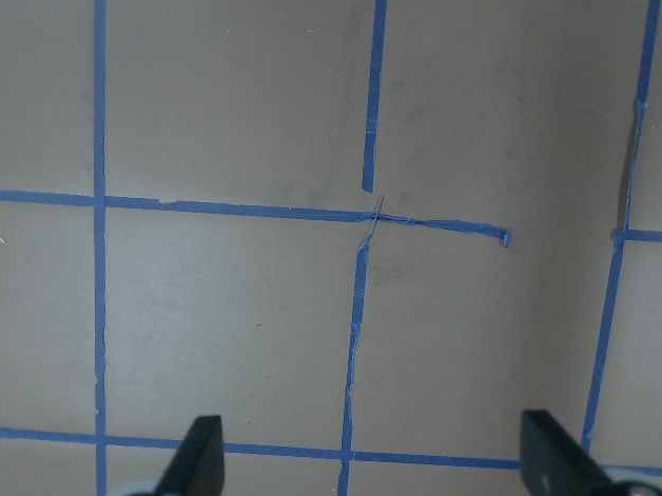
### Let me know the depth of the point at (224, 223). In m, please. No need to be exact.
Close to 0.45 m.

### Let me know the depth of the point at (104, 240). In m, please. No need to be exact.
Close to 0.45 m.

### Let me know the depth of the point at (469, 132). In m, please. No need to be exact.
Close to 0.44 m.

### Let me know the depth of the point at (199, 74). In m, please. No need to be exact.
Close to 0.43 m.

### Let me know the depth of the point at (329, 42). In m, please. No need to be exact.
Close to 0.43 m.

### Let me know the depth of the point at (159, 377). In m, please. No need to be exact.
Close to 0.47 m.

